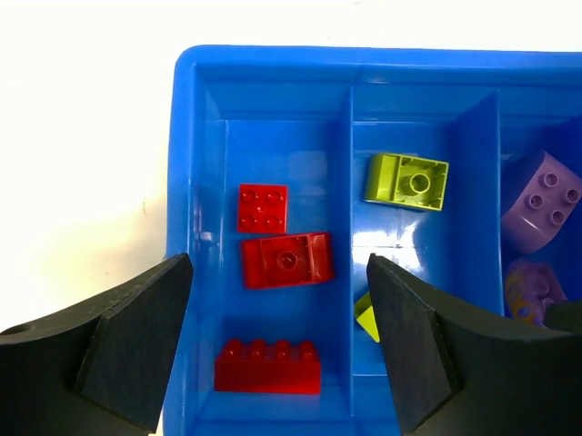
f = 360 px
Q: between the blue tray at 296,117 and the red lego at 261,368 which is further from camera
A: The blue tray
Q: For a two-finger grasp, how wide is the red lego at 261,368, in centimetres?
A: 2.8 centimetres
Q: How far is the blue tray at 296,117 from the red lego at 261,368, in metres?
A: 0.164 metres
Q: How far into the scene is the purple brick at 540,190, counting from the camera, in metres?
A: 0.211 metres
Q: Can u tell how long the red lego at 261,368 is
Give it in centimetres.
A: 6.2 centimetres
